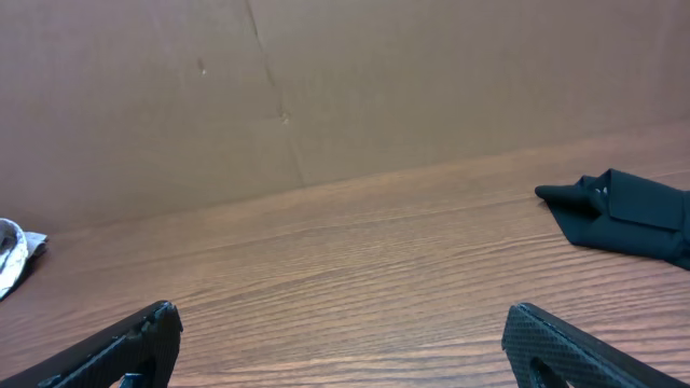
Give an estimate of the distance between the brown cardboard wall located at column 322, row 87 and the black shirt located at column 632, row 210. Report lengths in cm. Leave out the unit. 42.8
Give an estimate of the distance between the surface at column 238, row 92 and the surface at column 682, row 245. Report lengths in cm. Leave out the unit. 57.5
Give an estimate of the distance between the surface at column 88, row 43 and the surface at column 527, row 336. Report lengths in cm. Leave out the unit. 67.6
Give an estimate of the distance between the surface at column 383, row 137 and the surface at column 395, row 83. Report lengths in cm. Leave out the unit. 9.1
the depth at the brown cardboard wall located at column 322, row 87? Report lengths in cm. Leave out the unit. 56.2
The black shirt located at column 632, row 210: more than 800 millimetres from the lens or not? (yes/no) No
